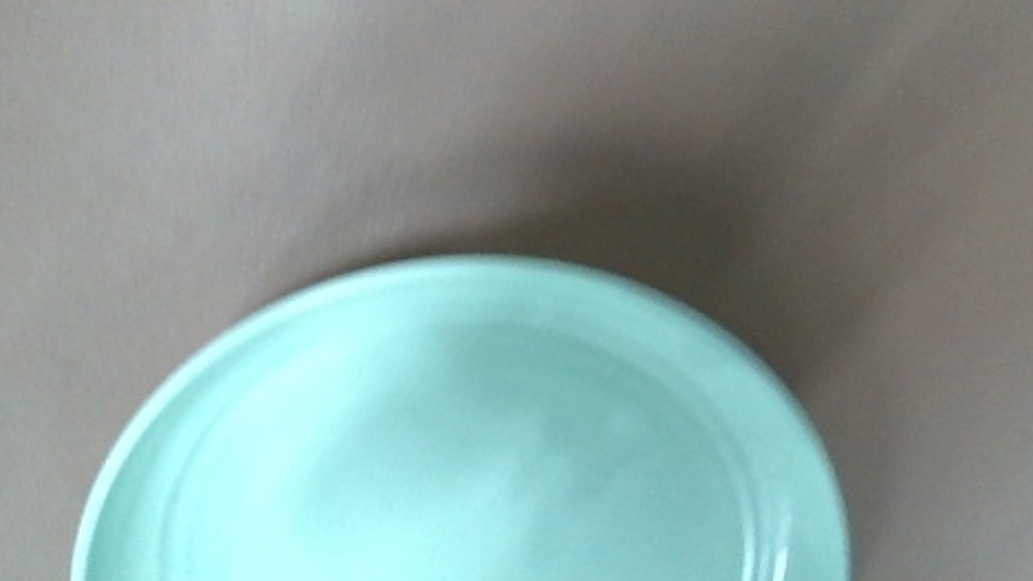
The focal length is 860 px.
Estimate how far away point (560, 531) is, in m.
0.238
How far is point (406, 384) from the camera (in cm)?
21.7
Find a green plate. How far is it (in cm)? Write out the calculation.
Pixel: (516, 441)
Opposite edges: (87, 508), (838, 495)
Size in pixels = √((838 − 87)² + (508 − 495)²) = 751 px
Physical size ≈ 17.9 cm
Depth = focal length × physical size / size in pixels = 860 × 17.9 / 751 = 20.5 cm
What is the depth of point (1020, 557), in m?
0.267
